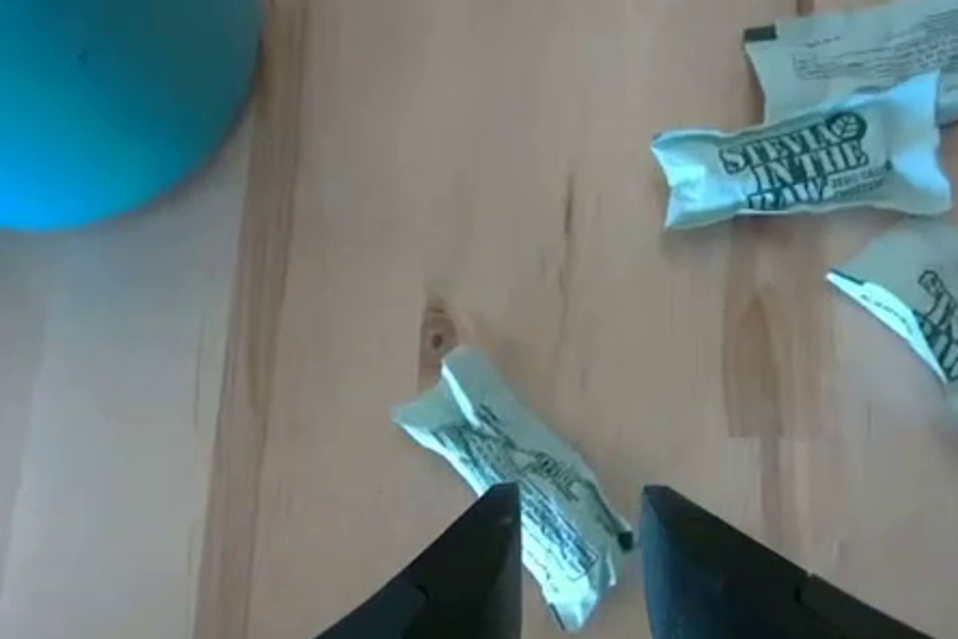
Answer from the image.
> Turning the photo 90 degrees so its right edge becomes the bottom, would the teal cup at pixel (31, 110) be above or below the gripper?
Above
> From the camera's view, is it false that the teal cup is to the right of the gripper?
Yes
